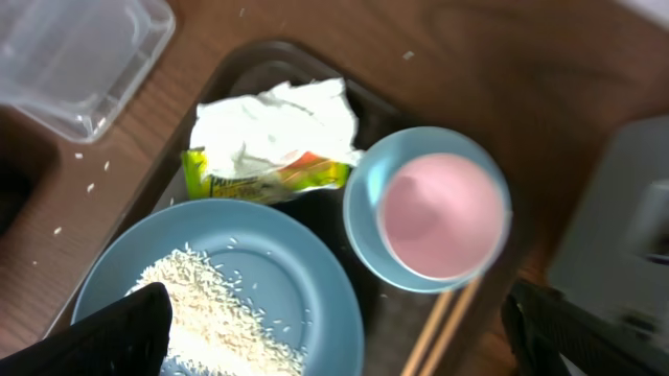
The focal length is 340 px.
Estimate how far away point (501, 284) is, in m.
0.29
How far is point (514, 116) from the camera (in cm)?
30.5
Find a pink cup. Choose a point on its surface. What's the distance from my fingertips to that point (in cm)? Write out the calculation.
Where the fingertips would meet: pixel (330, 311), depth: about 9.5 cm
Pink cup: pixel (442, 212), depth: about 21.6 cm
Forward = object depth - fingertip depth = 21.6 - 9.5 = 12.1 cm
Right of the fingertips: about 7.1 cm
Down from the fingertips: about -1.8 cm
Total distance = sqrt(forward^2 + right^2 + down^2) = sqrt(12.1^2 + 7.1^2 + (-1.8)^2) = 14.1 cm
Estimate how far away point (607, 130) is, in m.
0.31
